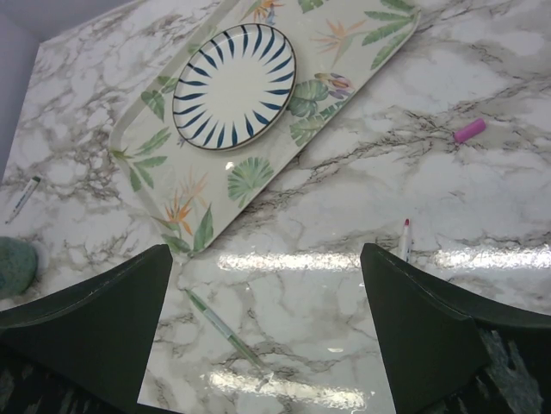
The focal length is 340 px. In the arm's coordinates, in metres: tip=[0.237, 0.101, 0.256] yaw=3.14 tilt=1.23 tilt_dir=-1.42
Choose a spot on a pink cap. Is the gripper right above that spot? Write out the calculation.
Pink cap: pixel (477, 127)
Going straight down, the gripper lands at: (366, 292)
Offset right in the picture ~ 0.134 m
Offset up in the picture ~ 0.163 m
Picture right, in the arm's axes = (cos(yaw), sin(yaw)) = (cos(3.14), sin(3.14)) = (-1.000, 0.002)
Picture up, in the arm's axes = (-sin(yaw), cos(yaw)) = (-0.002, -1.000)
Move = offset right * picture right + offset up * picture up = 0.134 * (-1.000, 0.002) + 0.163 * (-0.002, -1.000) = (-0.134, -0.163) m
New position = tip + move = (0.237, 0.101) + (-0.134, -0.163) = (0.103, -0.062) m
Length of the move = sqrt((-0.134)**2 + (-0.163)**2) = 0.211 m
Lined up (within 0.02 m)? 0.211 >= 0.02, so no
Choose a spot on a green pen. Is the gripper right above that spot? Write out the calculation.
Green pen: pixel (222, 328)
Going straight down, the gripper lands at: (366, 292)
Offset right in the picture ~ -0.179 m
Offset up in the picture ~ -0.034 m
Picture right, in the arm's axes = (cos(yaw), sin(yaw)) = (cos(3.14), sin(3.14)) = (-1.000, 0.002)
Picture up, in the arm's axes = (-sin(yaw), cos(yaw)) = (-0.002, -1.000)
Move = offset right * picture right + offset up * picture up = -0.179 * (-1.000, 0.002) + (-0.034) * (-0.002, -1.000) = (0.179, 0.034) m
New position = tip + move = (0.237, 0.101) + (0.179, 0.034) = (0.416, 0.135) m
Length of the move = sqrt(0.179**2 + 0.034**2) = 0.182 m
Lined up (within 0.02 m)? 0.182 >= 0.02, so no
